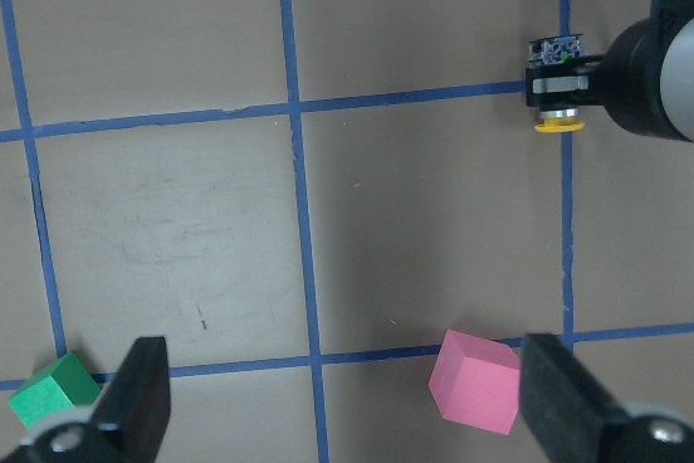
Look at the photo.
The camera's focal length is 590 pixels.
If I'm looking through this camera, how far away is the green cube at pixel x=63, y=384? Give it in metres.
Roughly 0.519 metres from the viewpoint.
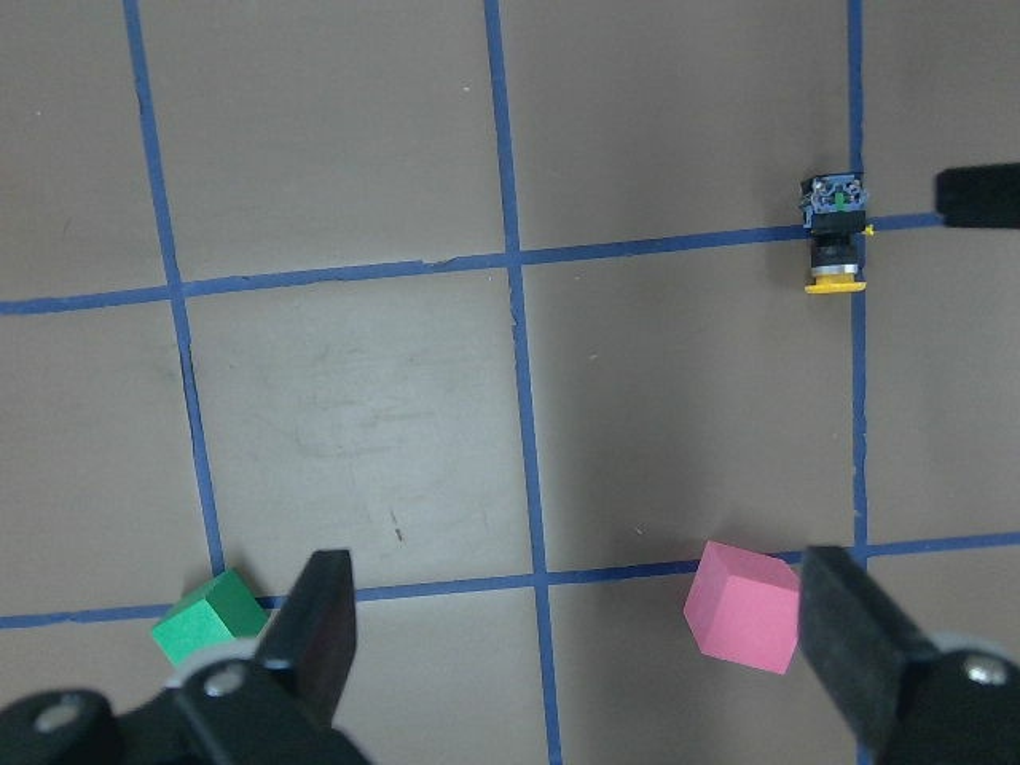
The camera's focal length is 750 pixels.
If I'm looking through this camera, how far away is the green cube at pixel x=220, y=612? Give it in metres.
Roughly 0.517 metres from the viewpoint.
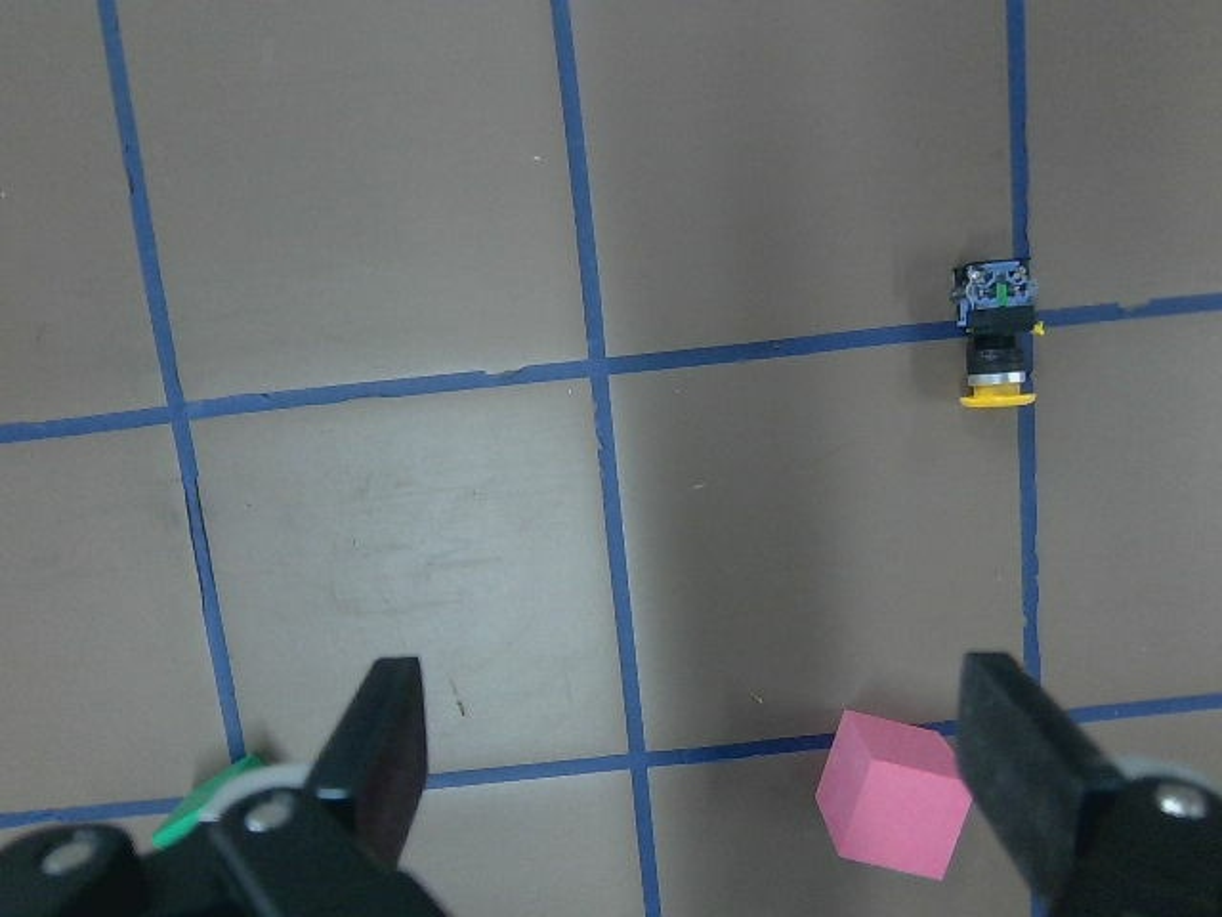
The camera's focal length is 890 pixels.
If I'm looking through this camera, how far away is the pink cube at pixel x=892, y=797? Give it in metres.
Roughly 0.474 metres from the viewpoint.
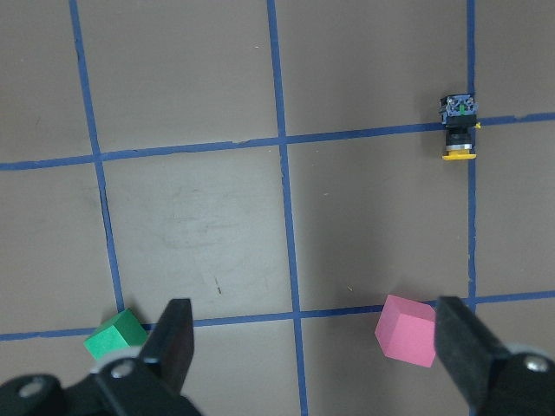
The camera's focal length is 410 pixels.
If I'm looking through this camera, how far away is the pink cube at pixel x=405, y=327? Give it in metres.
Roughly 0.489 metres from the viewpoint.
